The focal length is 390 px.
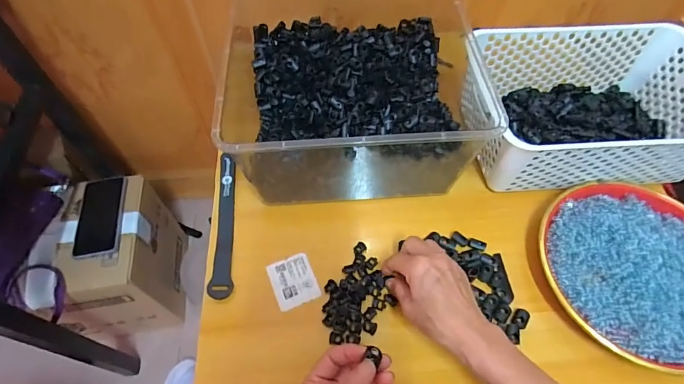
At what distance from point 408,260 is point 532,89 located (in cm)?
38.5

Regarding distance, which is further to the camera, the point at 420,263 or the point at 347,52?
the point at 347,52

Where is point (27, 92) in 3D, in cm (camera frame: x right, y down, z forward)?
(-49.0, -15.6, 61.2)

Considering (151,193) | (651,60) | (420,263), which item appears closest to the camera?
(420,263)

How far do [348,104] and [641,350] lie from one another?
1.434 feet

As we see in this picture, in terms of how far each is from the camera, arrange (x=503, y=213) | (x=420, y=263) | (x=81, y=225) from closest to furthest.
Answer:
1. (x=420, y=263)
2. (x=503, y=213)
3. (x=81, y=225)

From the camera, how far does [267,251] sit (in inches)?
21.23

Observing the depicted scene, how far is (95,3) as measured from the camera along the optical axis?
62.3cm

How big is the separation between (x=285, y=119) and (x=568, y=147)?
35.6 centimetres

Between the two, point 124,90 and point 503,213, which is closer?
point 503,213

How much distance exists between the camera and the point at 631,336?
1.344ft

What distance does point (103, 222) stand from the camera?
0.74 metres

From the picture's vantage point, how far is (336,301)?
435 millimetres

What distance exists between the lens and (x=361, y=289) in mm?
442

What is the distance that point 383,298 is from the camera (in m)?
0.44

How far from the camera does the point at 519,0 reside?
2.232ft

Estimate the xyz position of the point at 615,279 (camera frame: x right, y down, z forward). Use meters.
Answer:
(0.304, 0.097, 0.437)

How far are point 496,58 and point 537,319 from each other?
0.35 m

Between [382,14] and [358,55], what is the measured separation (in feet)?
0.55

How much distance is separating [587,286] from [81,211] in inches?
32.97

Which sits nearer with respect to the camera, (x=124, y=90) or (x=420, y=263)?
(x=420, y=263)

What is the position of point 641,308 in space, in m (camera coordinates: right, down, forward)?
(0.320, 0.124, 0.420)

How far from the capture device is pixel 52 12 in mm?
616
